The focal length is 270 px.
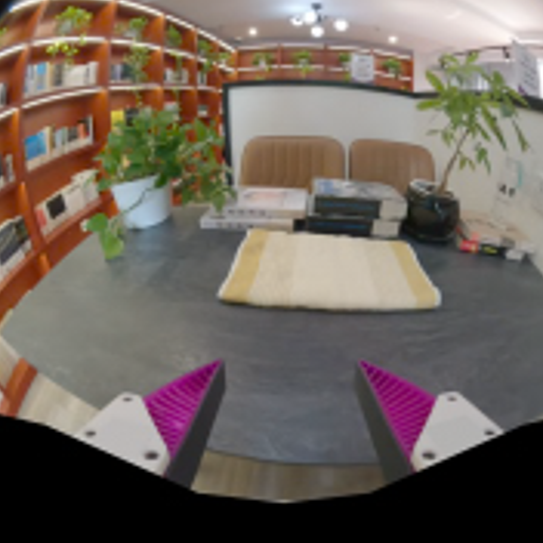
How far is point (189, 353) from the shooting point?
32.1 centimetres

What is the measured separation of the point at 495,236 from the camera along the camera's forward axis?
0.48 m

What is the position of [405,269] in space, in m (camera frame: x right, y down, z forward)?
(0.237, -0.001, 0.437)

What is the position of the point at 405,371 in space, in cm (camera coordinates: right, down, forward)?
(15.8, 12.2, 27.8)

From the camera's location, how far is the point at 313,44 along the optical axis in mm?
3152

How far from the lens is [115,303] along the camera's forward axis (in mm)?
399

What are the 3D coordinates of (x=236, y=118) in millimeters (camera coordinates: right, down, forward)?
(-224, -913, 1431)

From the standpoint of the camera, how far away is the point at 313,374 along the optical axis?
11.43 inches

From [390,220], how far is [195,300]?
42.5cm

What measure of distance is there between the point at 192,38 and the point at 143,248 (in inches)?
127.58

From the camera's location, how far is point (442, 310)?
0.36 m

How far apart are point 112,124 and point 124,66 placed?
2.070 feet

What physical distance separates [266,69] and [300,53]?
0.63 metres

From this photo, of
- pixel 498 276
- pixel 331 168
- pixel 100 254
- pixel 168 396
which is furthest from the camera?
pixel 331 168

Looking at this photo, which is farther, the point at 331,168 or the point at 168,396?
the point at 331,168

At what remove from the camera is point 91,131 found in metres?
1.39

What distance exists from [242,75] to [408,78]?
2.83 meters

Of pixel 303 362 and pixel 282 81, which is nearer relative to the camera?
pixel 303 362

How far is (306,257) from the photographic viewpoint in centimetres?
48.1

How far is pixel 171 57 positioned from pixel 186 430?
10.903ft

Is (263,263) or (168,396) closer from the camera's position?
(168,396)

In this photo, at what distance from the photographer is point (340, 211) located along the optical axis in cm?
54.0

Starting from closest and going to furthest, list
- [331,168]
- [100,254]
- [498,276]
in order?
1. [498,276]
2. [100,254]
3. [331,168]
